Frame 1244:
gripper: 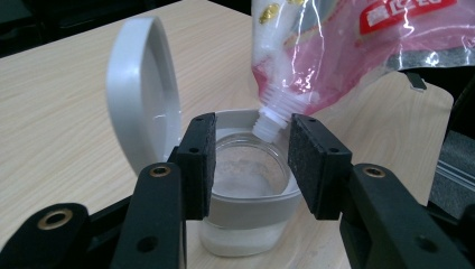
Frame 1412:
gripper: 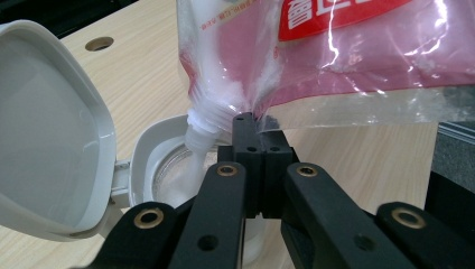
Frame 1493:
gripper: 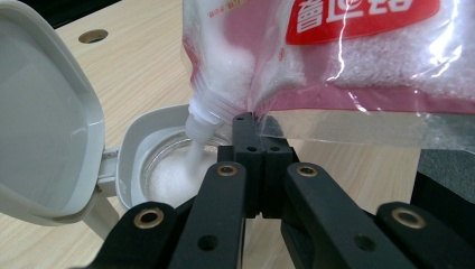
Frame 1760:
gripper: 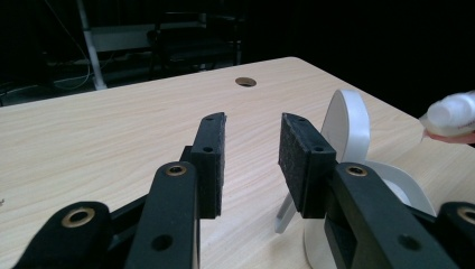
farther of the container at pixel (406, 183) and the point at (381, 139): The point at (381, 139)
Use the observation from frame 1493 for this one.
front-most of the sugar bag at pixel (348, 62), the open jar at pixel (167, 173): The sugar bag
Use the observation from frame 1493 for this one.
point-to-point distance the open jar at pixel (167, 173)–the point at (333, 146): 0.18 metres
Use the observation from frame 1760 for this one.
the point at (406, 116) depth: 0.52 metres
